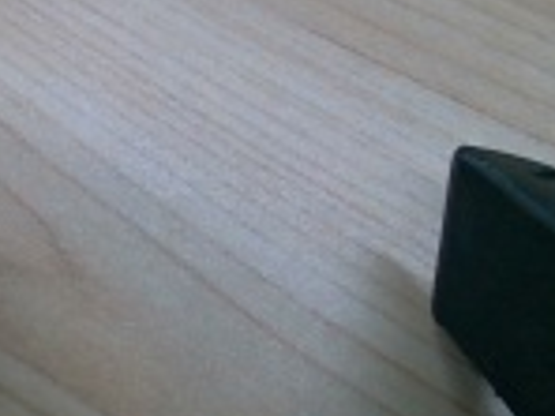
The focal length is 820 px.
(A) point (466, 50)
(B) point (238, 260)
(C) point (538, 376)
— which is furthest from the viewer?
(A) point (466, 50)

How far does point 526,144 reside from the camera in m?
0.13

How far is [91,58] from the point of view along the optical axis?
0.12 metres

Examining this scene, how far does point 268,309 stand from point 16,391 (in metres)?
0.03

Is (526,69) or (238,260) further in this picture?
(526,69)

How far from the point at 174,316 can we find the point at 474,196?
39 millimetres

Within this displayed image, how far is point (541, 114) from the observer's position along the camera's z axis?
0.13 m

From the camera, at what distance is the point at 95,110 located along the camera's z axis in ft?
0.38

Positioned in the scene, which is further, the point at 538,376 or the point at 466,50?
the point at 466,50

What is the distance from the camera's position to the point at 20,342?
9.9 centimetres

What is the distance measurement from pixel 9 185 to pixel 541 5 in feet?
0.29

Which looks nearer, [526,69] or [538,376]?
[538,376]

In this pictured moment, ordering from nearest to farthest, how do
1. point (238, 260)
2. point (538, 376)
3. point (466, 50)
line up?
1. point (538, 376)
2. point (238, 260)
3. point (466, 50)

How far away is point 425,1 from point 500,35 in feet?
0.04

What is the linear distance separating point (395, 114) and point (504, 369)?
0.05 meters

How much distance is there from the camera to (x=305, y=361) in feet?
0.35

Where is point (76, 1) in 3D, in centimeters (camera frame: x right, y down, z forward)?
(-3.2, -3.3, 12.4)

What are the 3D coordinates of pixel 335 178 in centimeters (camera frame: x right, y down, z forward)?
(0.8, -0.4, 11.9)

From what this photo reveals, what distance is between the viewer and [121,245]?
0.354 feet

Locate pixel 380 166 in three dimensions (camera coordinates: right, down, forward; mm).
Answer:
(14, -6, 122)

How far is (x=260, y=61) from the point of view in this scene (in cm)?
12.6

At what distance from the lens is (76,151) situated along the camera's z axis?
113 mm

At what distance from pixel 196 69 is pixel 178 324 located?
0.04m
